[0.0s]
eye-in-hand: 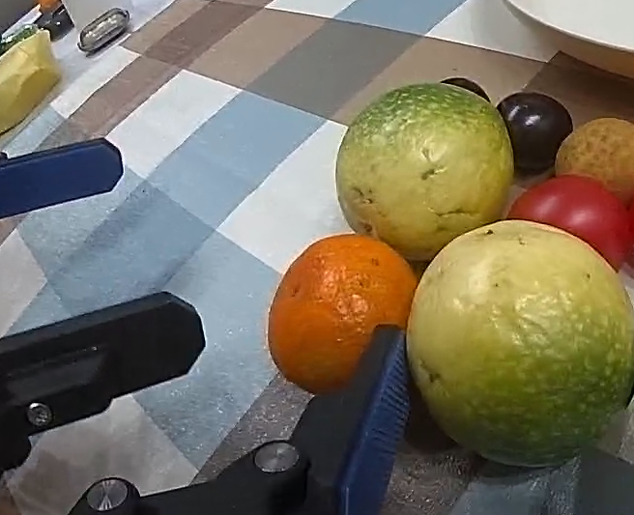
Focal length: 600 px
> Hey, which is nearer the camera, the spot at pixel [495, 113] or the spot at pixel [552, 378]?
spot at pixel [552, 378]
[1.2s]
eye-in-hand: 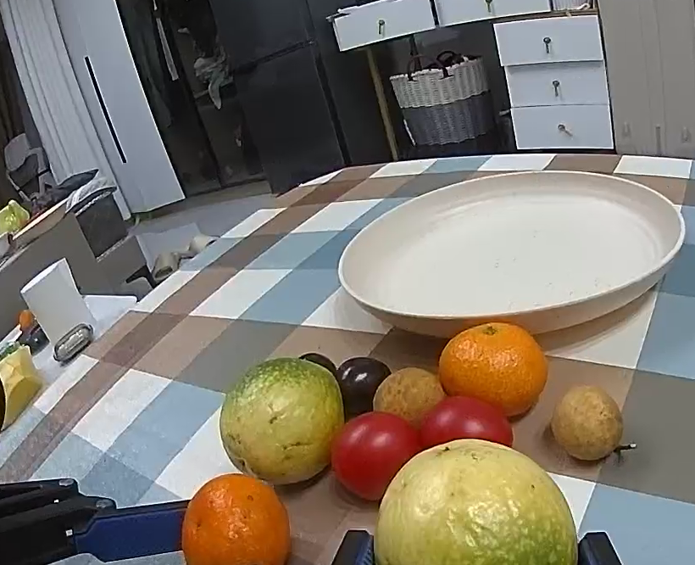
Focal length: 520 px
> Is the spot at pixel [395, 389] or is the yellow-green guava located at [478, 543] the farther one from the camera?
spot at pixel [395, 389]
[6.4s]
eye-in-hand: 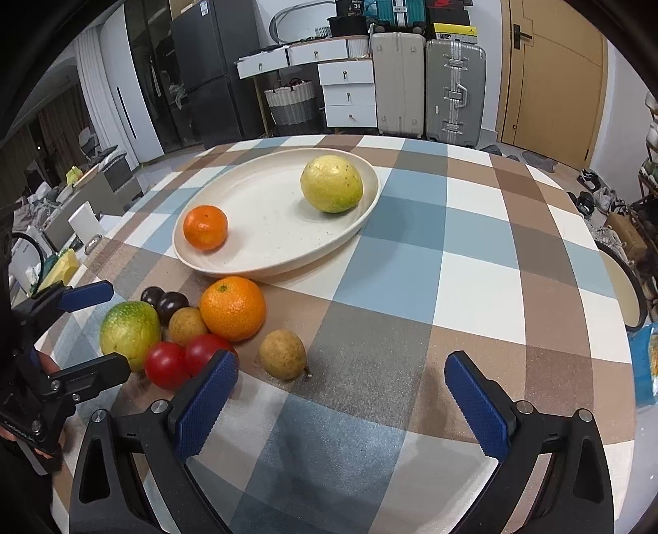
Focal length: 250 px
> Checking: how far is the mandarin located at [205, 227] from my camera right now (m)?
0.18
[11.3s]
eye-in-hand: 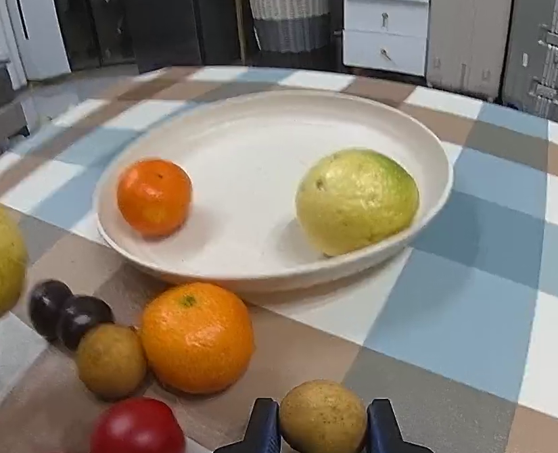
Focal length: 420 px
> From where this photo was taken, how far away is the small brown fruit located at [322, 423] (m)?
0.10
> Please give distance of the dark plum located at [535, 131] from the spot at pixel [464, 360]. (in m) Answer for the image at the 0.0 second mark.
0.09
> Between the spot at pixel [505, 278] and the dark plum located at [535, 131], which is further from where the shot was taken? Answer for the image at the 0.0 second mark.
dark plum located at [535, 131]
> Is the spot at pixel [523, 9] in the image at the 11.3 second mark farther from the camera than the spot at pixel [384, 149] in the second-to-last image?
Yep
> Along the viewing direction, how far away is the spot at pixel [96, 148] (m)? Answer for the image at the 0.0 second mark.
0.21
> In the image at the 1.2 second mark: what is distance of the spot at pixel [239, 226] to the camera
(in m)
0.56
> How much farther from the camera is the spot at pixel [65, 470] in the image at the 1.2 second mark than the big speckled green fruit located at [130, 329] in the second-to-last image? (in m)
0.17
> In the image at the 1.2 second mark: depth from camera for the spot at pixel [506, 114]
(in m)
1.86
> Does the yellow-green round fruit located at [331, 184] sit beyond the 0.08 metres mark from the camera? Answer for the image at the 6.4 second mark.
Yep
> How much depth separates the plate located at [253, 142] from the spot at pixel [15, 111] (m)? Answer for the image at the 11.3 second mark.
1.19
